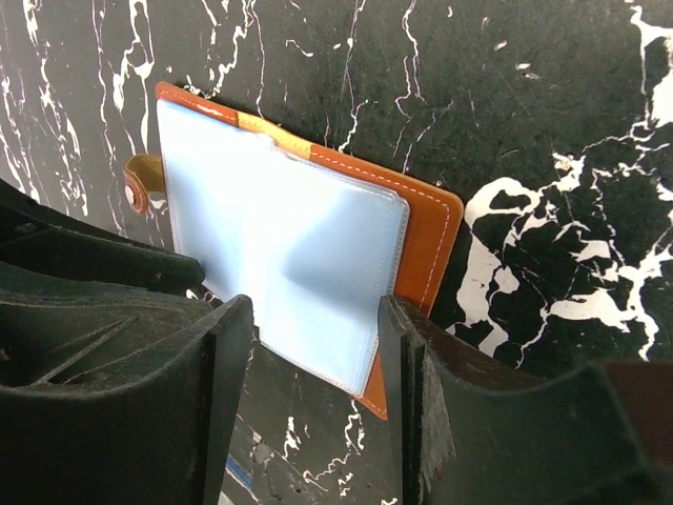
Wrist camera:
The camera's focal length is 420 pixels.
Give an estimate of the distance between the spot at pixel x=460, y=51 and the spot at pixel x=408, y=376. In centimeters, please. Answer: 8.6 centimeters.
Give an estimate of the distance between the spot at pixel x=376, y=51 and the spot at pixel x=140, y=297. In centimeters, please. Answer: 13.1 centimeters.
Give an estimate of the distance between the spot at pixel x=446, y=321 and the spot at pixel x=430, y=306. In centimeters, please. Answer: 0.8 centimeters.
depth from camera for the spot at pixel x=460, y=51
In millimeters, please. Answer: 110 millimeters.
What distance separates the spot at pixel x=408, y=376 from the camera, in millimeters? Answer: 97 millimeters.
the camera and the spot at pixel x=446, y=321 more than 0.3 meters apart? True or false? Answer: False.
